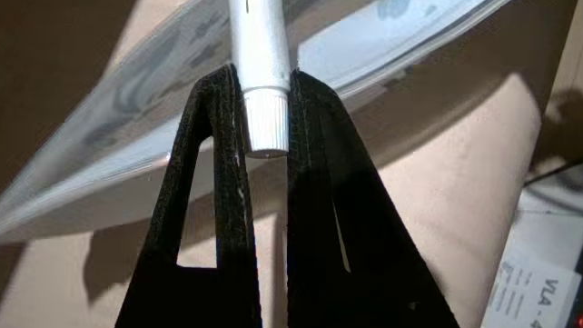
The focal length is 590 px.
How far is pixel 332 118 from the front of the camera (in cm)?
11.2

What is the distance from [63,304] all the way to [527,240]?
24.81 inches

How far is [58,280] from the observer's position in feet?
0.948

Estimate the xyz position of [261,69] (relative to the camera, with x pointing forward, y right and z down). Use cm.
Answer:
(11.8, -0.6, -1.9)

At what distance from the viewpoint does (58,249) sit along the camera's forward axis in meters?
0.292

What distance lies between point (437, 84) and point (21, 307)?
0.233 meters

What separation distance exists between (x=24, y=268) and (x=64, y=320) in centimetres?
3.5

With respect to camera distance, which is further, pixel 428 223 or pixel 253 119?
pixel 428 223

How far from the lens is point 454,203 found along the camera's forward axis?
28.3 cm

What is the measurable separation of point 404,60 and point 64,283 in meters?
0.212

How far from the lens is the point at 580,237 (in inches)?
30.49

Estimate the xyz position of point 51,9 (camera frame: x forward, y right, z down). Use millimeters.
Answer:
(318, -139, -89)

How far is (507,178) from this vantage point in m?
0.291

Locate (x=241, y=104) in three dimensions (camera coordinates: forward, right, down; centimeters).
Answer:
(11.9, -1.1, -1.2)

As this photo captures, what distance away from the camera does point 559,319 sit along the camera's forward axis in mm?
758

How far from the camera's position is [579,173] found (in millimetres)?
791

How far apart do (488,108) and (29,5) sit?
0.254m

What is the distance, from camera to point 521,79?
29.5cm

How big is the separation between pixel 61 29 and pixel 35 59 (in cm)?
2.2
